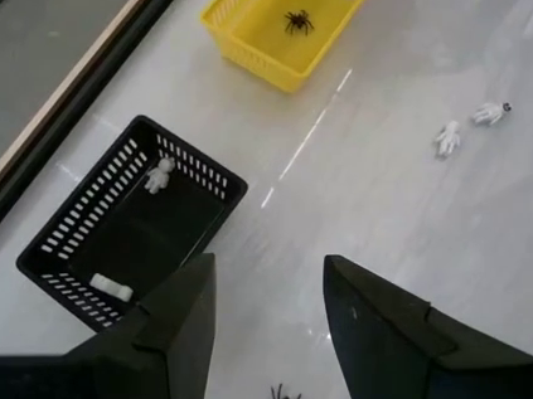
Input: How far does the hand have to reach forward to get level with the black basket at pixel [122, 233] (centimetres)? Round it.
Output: 24cm
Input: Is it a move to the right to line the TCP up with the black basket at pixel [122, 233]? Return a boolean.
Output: False
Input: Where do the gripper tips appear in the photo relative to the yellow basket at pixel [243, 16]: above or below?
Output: Below
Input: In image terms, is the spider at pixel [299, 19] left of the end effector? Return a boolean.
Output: False
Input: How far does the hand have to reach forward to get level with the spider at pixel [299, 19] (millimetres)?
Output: 364mm
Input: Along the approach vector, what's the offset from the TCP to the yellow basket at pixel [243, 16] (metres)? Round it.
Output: 0.36m
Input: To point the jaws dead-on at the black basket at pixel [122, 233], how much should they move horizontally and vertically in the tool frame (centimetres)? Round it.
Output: Left by 11cm, down by 10cm
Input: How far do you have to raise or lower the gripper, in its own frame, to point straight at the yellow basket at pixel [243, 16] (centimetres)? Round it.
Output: Up by 9cm
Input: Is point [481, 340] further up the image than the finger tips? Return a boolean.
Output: False
